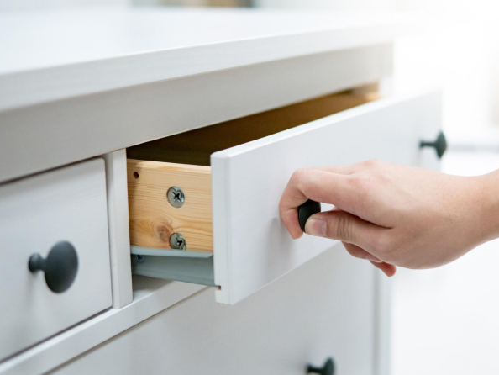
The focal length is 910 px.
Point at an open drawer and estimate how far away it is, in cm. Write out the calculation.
Location: (248, 182)
Opposite edges: (132, 248), (437, 94)
Apparent size = √((437 - 132)² + (248 - 94)²) = 342 px
True size ≈ 36.0 cm
Depth = focal length · true size / apparent size = 910 · 36.0 / 342 = 95.8 cm
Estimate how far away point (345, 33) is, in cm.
125.0
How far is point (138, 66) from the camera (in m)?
0.872
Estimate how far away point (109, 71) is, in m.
0.843
